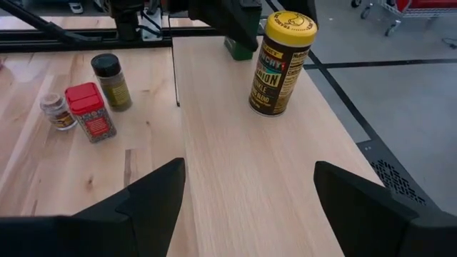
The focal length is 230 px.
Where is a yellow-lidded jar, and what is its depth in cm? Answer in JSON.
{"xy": [290, 28], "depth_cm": 20.9}
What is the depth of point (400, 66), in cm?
208.7
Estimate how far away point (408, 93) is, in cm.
182.7
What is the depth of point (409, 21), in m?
2.795
